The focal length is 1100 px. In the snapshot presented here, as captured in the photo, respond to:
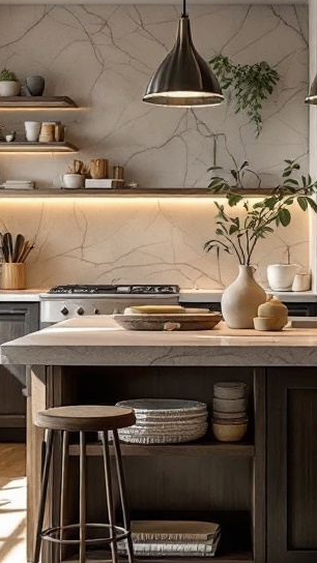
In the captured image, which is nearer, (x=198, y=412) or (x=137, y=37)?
(x=198, y=412)

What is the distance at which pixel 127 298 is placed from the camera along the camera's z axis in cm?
670

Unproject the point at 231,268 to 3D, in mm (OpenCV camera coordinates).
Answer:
(487, -88, 7409)

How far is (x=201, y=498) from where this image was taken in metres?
4.13

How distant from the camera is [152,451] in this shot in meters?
3.84

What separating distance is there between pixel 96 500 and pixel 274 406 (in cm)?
76

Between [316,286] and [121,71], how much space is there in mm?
1953

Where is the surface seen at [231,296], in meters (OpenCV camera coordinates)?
(0.29, 0.06, 4.50)

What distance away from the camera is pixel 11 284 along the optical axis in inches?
287

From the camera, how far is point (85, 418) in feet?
11.5

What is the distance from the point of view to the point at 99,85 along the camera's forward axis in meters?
7.39

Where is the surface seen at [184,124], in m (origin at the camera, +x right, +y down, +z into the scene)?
(0.18, -1.05, 7.38)

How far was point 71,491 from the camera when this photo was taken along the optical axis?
406cm

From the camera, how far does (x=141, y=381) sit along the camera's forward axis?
13.7 feet

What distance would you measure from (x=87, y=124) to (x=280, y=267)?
1.64 meters

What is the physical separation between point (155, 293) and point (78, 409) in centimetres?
311

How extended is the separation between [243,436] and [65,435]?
643 millimetres

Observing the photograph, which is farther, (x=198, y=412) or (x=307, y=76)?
(x=307, y=76)

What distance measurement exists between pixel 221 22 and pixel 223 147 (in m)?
0.84

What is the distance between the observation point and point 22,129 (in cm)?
745

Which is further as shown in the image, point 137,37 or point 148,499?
point 137,37
